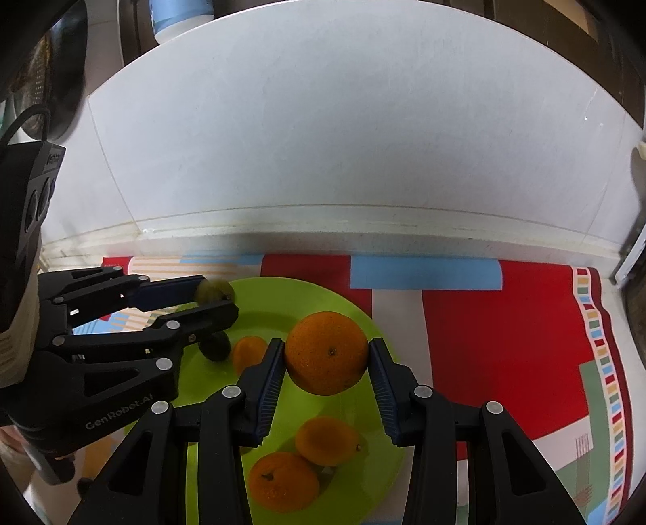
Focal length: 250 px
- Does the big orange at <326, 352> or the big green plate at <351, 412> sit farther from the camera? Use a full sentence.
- For the big orange at <326, 352> versus the big green plate at <351, 412>, the deeper object is the big green plate.
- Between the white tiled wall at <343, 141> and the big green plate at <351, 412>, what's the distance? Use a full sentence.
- The distance from the white tiled wall at <343, 141> to the big green plate at <351, 412> is 19.4 centimeters.
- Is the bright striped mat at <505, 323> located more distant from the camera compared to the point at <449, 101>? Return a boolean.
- True
